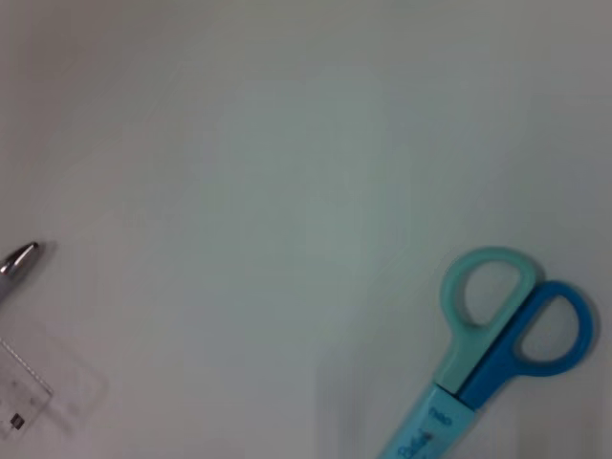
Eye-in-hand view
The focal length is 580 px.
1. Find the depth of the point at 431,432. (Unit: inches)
Close to 8 inches.
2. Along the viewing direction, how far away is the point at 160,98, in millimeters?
225 millimeters from the camera.
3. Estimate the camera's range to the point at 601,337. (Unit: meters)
I'd say 0.21 meters.
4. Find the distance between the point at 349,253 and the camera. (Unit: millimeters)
I'd estimate 219 millimeters.
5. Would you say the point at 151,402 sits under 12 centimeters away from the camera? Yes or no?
No
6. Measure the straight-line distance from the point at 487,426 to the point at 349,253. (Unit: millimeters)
Looks like 81 millimeters.
